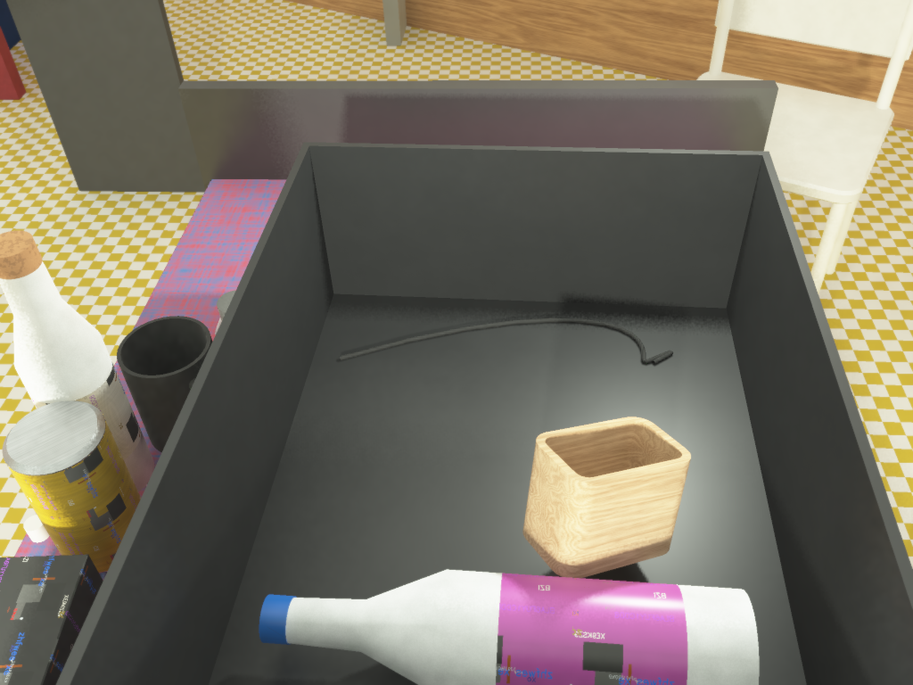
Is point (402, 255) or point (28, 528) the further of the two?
point (402, 255)

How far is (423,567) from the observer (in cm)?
61.9

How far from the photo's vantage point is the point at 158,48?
2275 millimetres

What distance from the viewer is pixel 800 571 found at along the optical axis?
1.864 feet

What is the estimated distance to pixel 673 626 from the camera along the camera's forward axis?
19.58 inches

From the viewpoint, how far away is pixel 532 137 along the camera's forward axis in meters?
0.970

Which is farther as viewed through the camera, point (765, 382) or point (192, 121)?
point (192, 121)

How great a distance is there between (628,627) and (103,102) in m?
2.345

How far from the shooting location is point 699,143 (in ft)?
3.153

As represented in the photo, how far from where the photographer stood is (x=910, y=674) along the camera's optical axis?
1.314 feet

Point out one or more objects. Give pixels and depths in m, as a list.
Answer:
- can (73, 478): 0.558 m
- cap (36, 529): 0.640 m

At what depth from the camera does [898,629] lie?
416 millimetres

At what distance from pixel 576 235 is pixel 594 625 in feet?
1.274

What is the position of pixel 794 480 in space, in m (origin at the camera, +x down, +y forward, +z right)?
(0.095, 0.588, 0.234)

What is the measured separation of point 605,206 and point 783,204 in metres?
0.158

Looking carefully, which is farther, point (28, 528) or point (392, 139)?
point (392, 139)

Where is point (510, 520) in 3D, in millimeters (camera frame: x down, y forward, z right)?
(136, 647, 41)

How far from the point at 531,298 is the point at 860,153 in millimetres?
1231
